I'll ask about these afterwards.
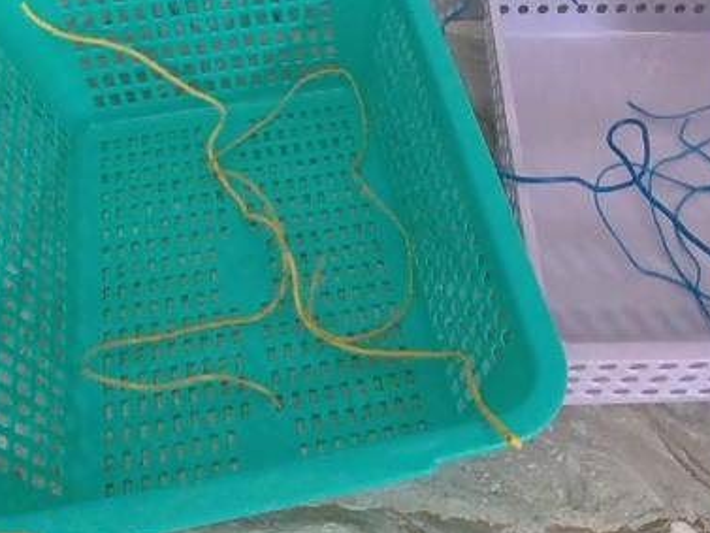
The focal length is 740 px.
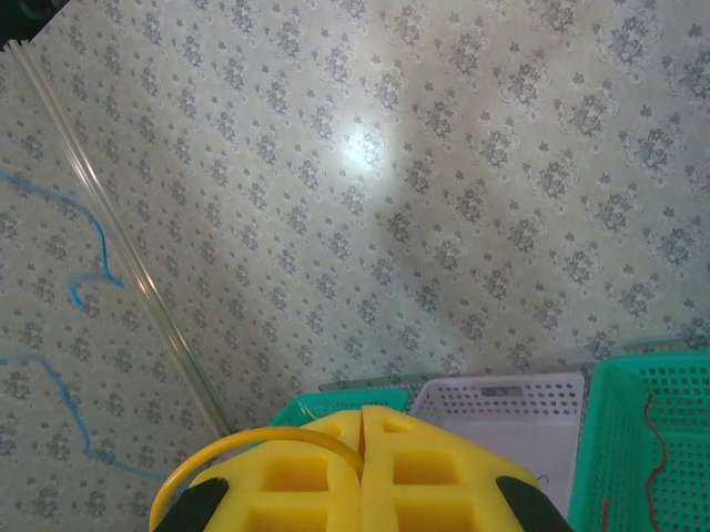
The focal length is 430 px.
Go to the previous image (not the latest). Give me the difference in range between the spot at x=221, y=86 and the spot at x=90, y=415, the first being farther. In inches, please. 4.8 inches
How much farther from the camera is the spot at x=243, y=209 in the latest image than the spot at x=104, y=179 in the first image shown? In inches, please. 11.9 inches
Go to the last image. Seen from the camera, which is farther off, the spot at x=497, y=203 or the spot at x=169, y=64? the spot at x=169, y=64
